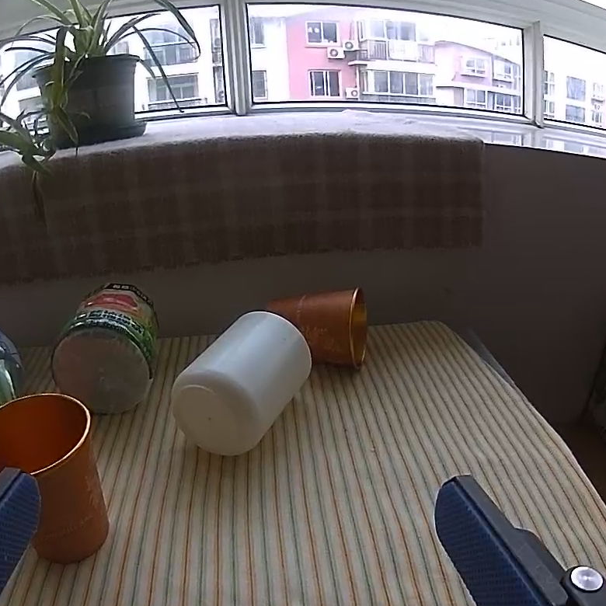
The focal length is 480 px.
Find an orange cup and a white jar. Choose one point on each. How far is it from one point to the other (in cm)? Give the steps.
Orange cup: at (42, 436), depth ≈ 27.5 cm
White jar: at (231, 394), depth ≈ 31.0 cm
Offset in the image plane ≈ 12.0 cm
Depth offset = 31.0 - 27.5 = 3.5 cm
Distance = sqrt(offset in the image plane^2 + depth offset^2) = sqrt(12.0^2 + 3.5^2) = 12.5 cm
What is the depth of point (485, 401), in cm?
37.2
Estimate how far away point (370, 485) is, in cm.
30.4
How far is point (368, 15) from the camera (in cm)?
106.9
